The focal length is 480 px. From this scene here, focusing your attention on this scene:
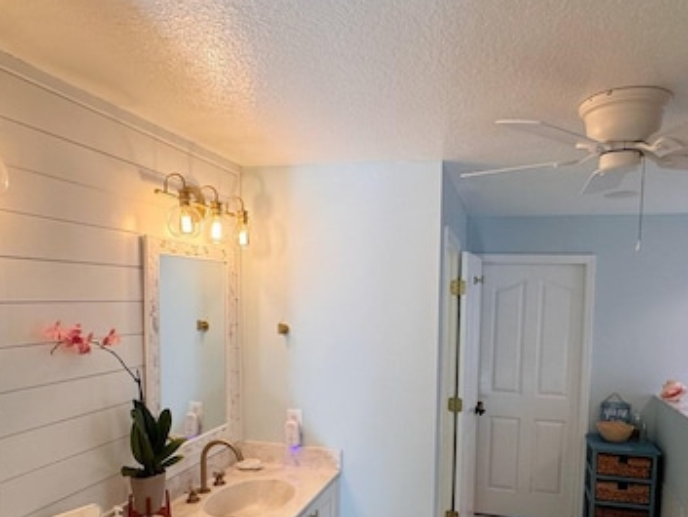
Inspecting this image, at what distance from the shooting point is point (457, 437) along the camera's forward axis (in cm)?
278

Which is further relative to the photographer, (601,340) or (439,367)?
(601,340)

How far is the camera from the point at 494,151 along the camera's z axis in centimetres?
211

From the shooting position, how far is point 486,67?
1398 millimetres

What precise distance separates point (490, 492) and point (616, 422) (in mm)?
1133

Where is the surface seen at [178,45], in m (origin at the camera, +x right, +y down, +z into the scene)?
(-0.41, -0.52, 1.41)

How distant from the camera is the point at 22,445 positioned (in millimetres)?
1392

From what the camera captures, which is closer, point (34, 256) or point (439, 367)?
point (34, 256)

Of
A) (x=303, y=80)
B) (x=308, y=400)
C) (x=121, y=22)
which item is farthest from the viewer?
(x=308, y=400)

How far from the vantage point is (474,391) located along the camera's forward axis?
3359 millimetres

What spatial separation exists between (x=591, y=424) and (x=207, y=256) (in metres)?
2.99

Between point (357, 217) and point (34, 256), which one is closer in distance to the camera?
point (34, 256)

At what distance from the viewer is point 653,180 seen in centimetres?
249

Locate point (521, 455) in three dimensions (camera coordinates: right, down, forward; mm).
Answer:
(1411, 1568, 3498)

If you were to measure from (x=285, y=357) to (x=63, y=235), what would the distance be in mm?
1152

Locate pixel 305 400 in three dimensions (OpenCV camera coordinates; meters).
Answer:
(-0.19, 0.73, 2.39)

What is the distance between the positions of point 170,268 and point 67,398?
0.66 m

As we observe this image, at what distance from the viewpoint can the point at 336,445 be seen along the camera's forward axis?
7.57 ft

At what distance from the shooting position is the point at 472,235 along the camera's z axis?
372 cm

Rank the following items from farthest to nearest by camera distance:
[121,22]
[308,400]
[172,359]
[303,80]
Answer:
1. [308,400]
2. [172,359]
3. [303,80]
4. [121,22]

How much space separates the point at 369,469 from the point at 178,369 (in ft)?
3.29

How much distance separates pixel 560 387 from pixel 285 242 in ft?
8.00

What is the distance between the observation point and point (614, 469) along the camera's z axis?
2916mm
